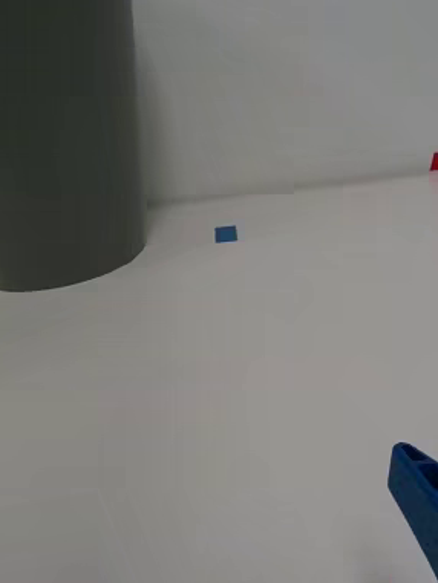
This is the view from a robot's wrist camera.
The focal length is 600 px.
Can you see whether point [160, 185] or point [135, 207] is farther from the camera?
Point [160, 185]
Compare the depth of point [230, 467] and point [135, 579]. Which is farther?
Point [230, 467]
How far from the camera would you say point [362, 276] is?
Approx. 430 millimetres
